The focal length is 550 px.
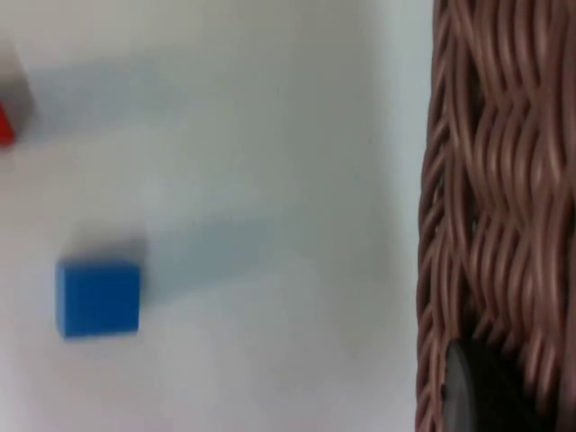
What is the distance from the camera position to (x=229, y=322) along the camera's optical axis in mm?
277

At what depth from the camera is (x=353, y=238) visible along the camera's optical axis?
311 mm

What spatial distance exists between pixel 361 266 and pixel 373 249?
0.01 metres

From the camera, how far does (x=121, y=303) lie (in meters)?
0.23

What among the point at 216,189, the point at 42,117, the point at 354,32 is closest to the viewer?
the point at 42,117

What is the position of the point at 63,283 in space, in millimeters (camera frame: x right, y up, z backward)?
(-89, -23, -218)

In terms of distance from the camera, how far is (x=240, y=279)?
0.28m

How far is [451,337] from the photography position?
0.13 metres

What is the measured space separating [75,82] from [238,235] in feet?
0.33

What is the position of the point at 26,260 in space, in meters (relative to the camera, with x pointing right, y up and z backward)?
(-0.111, -0.014, -0.233)

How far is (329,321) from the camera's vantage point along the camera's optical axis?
1.003 ft

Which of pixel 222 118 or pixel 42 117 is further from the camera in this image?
pixel 222 118

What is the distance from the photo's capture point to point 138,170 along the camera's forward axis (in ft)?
0.83

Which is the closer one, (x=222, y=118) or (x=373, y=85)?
(x=222, y=118)

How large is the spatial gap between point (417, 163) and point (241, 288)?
0.432 ft

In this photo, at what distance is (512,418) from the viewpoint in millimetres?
109

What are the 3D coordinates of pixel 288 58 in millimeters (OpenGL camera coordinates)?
(-2, 87, -289)

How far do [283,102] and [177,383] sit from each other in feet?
0.49

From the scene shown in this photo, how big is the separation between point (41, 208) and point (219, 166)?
0.08 meters

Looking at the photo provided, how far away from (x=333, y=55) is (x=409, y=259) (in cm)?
12.6

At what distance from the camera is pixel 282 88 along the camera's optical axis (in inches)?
11.32

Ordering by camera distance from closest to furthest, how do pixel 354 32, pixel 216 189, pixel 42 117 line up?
pixel 42 117
pixel 216 189
pixel 354 32
